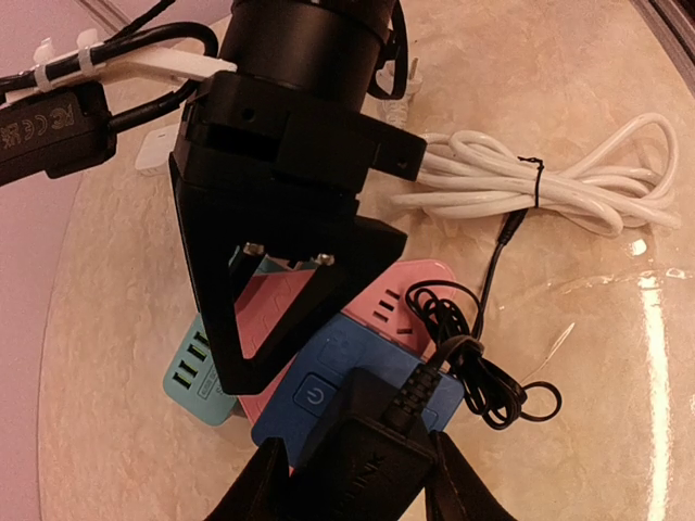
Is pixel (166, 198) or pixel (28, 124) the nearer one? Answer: pixel (28, 124)
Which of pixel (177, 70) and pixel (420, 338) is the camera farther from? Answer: pixel (420, 338)
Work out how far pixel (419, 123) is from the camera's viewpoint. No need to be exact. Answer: ~26 centimeters
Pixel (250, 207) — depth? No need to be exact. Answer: ~9 centimeters
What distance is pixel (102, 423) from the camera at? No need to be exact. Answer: ~29 centimeters
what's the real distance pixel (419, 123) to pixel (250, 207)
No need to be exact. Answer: ~21 centimeters
